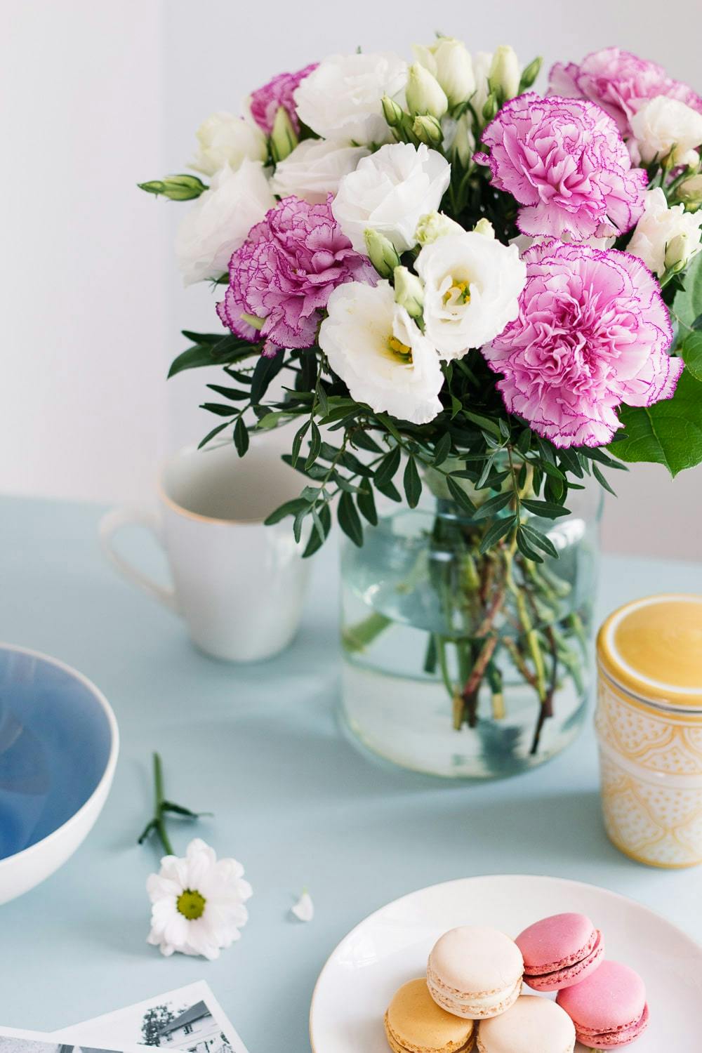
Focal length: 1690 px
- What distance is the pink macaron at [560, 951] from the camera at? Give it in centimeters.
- around 76.9 cm
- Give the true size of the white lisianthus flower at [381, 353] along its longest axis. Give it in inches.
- around 2.8 in
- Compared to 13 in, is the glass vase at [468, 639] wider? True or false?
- false
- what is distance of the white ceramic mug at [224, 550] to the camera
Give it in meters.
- around 0.992 m
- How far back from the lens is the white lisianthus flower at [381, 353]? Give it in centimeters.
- around 73.7 cm
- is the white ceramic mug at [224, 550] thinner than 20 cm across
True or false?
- true
